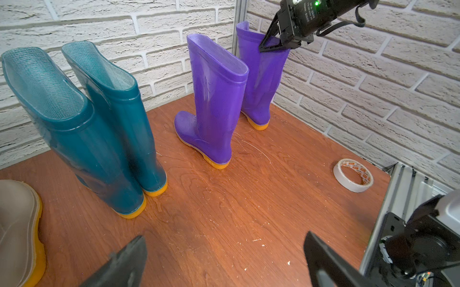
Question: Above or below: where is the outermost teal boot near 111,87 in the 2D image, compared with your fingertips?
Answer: Above

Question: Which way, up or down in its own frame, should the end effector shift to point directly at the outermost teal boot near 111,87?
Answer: Up

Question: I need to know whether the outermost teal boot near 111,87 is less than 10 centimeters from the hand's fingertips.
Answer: No

